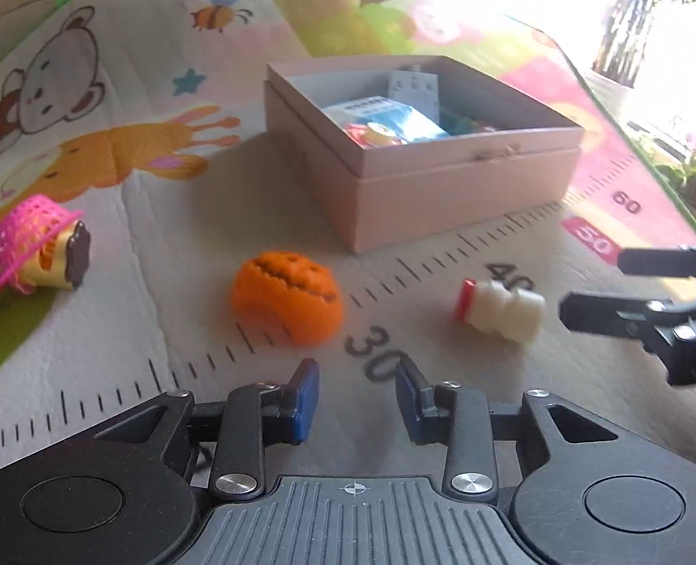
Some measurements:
Input: Which of the open pink box @ [459, 185] and the orange toy pumpkin @ [288, 303] is at the greater distance from the camera?
Output: the open pink box
Input: How distant is the orange toy pumpkin @ [288, 303] from the open pink box @ [459, 185], in centimetres?
Output: 13.0 cm
Input: Report the depth value at the red cap @ [465, 299]. Give it in centimetres.
Output: 19.7 cm
